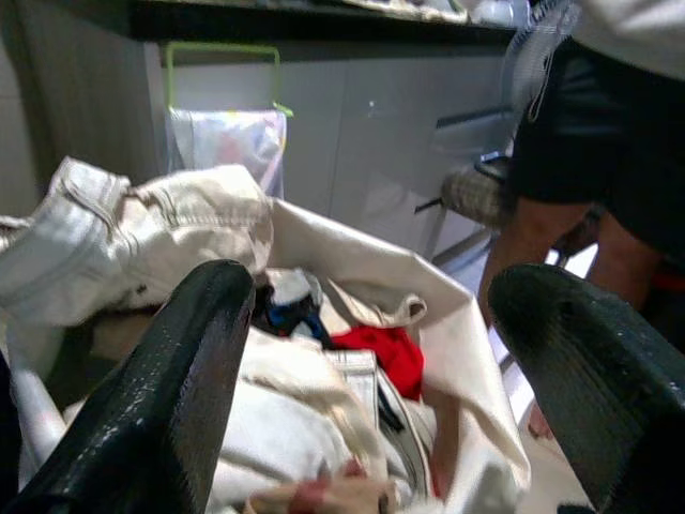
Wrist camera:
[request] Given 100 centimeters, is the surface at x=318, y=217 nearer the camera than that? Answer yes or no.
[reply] Yes
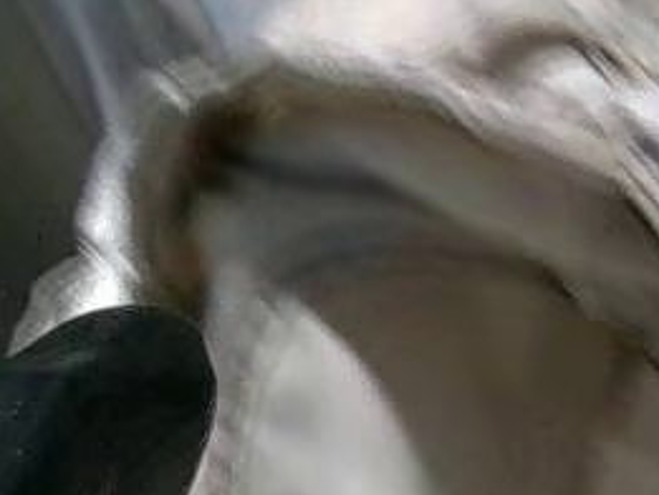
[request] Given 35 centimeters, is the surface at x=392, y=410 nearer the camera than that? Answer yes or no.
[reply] Yes
